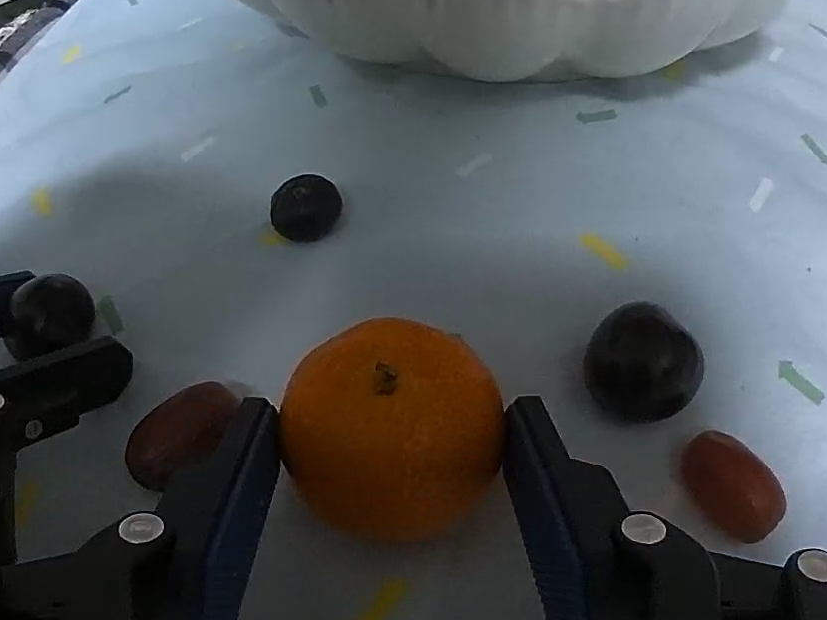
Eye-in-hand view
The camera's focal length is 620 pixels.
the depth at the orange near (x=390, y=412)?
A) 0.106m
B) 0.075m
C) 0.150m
A

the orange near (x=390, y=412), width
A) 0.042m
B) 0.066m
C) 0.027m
A

